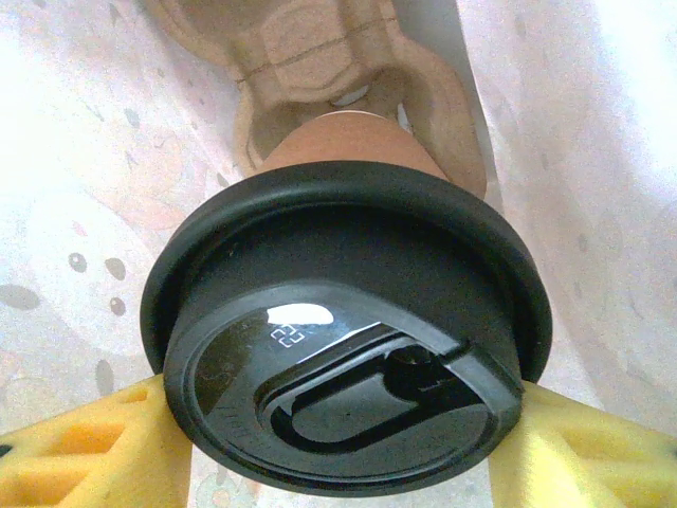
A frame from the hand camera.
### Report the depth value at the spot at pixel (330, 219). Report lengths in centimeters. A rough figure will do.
8 centimeters

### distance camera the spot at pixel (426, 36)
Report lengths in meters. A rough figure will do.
0.20 meters

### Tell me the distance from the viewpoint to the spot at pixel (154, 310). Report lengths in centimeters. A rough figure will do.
9 centimeters

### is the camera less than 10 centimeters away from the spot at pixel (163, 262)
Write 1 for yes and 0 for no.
1

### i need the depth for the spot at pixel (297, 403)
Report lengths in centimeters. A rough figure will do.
9 centimeters

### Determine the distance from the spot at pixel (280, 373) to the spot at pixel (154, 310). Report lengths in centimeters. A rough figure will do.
3 centimeters

